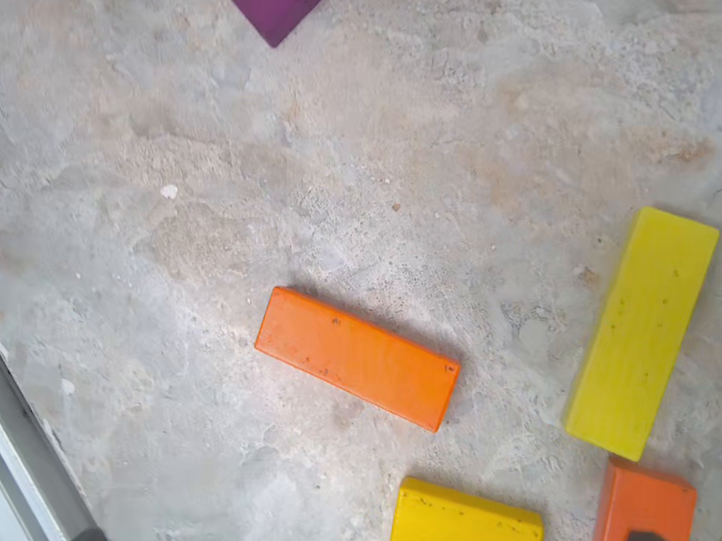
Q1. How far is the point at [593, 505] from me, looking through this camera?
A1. Its depth is about 21.9 centimetres.

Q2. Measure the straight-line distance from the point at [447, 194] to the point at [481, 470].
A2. Straight line: 11.6 centimetres.

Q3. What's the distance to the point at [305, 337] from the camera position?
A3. About 23.5 centimetres.

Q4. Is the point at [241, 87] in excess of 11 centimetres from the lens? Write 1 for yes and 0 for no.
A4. 1

